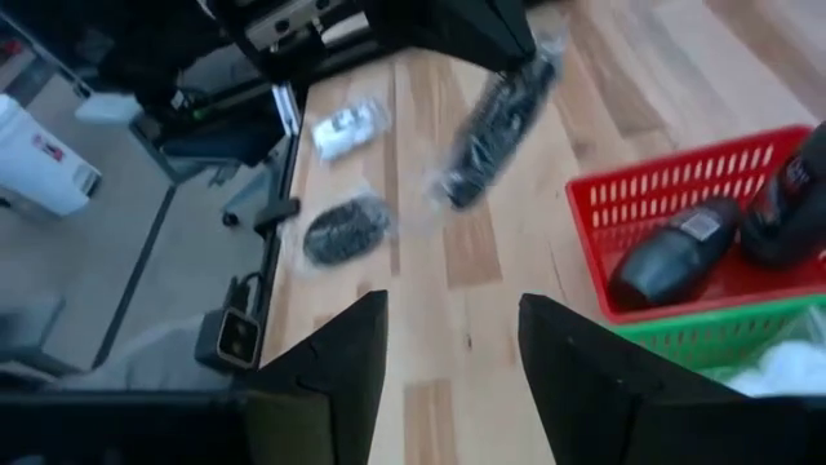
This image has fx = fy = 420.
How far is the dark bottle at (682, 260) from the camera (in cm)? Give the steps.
Real size ≈ 4.2 cm
Edges: (658, 229), (700, 283)
Size in pixels = √((700 − 658)² + (283 − 229)²) = 68 px
Distance = focal length × real size / size in pixels = 420 × 4.2 / 68 = 25.9 cm
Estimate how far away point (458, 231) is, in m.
0.390
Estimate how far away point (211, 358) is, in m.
0.347
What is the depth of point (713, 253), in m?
0.269
